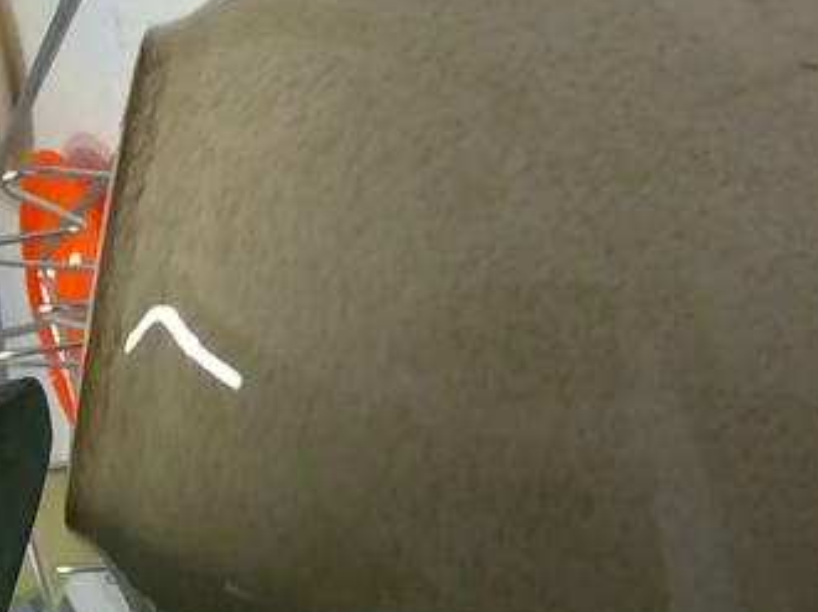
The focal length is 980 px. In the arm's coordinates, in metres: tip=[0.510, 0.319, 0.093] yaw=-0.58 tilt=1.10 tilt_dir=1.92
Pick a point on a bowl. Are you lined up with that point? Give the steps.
Bowl: pixel (539, 340)
Spot straight below the gripper: (632, 323)
Error right in the picture: about 0.066 m, ignoring height (the point only appears left of the landing spot because of the viewpoint)
Error up in the picture: about 0.036 m
Picture right, in the arm's axes = (cos(yaw), sin(yaw)) = (cos(-0.58), sin(-0.58)) = (0.836, -0.548)
Picture up, in the arm's axes = (-sin(yaw), cos(yaw)) = (0.548, 0.836)
Move = error right * picture right + error up * picture up = 0.066 * (0.836, -0.548) + 0.036 * (0.548, 0.836) = (0.075, -0.006) m
Target = tip + move = (0.510, 0.319) + (0.075, -0.006) = (0.585, 0.313) m
Distance to move = sqrt(0.075^2 + (-0.006)^2) = 0.075 m
Lined up (within 0.02 m)? 0.075 >= 0.02, so no
